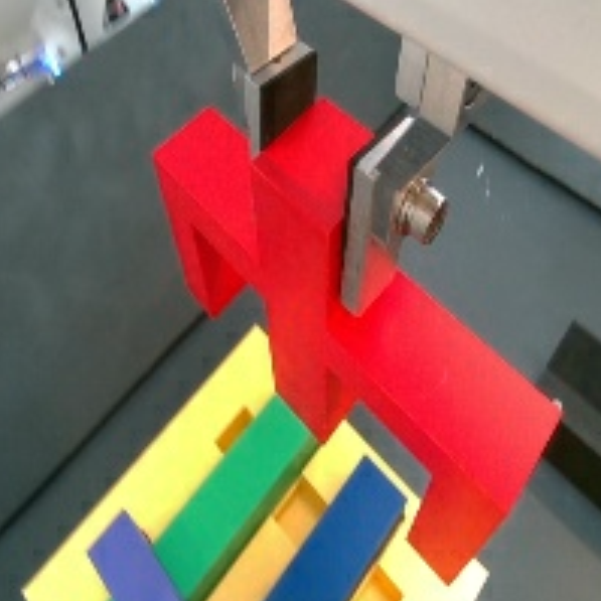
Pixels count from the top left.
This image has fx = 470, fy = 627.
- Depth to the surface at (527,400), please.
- 14cm, roughly.
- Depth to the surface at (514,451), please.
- 14cm, roughly.
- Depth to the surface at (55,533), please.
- 39cm, roughly.
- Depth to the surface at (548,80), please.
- 6cm, roughly.
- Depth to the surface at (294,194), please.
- 14cm, roughly.
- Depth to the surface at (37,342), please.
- 40cm, roughly.
